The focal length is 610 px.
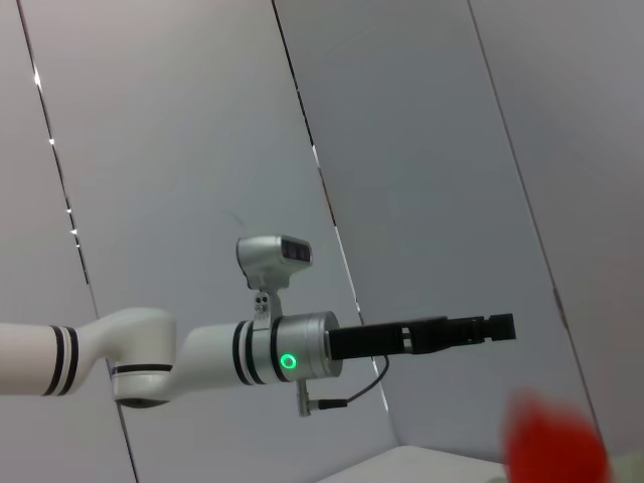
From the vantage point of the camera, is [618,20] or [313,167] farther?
[313,167]

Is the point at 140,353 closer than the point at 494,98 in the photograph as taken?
Yes

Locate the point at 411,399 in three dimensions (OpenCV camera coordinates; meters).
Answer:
(0.131, 0.249, 0.970)

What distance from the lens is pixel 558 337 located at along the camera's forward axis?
70.3 centimetres

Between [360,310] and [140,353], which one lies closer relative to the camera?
[140,353]

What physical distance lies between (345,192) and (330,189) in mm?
43

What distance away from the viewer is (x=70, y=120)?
2.876 ft

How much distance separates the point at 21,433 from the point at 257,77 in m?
0.64

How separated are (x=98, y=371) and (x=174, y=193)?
278mm

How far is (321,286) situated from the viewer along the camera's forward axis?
1012 mm

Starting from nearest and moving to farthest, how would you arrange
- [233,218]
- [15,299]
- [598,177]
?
[598,177], [15,299], [233,218]

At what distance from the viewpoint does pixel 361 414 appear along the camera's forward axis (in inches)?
39.63

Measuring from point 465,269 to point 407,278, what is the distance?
126mm

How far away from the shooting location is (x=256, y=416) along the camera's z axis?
93.4cm

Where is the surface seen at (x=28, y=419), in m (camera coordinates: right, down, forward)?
(-0.393, 0.231, 0.806)

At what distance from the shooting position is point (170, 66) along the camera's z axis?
3.141 ft

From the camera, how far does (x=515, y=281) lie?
2.428 feet

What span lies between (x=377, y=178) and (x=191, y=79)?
0.34 m

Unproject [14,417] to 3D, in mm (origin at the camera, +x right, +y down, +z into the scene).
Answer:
(-408, 226, 798)

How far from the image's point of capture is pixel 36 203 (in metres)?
0.84

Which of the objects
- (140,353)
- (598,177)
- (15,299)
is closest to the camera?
(140,353)

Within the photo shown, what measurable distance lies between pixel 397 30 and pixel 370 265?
36.1 centimetres

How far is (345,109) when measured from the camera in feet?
3.15
